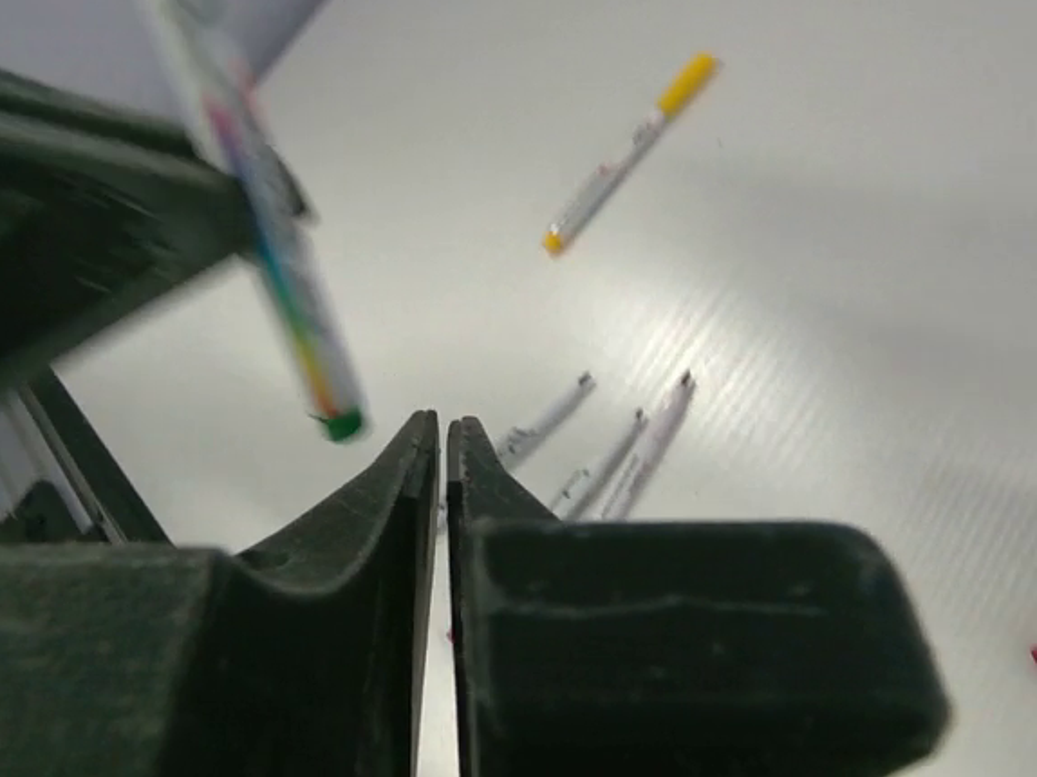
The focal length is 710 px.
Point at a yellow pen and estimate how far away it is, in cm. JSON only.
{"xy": [701, 67], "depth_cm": 39.5}
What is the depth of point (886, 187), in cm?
31.6
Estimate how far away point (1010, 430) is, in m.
0.250
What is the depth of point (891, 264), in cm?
29.9
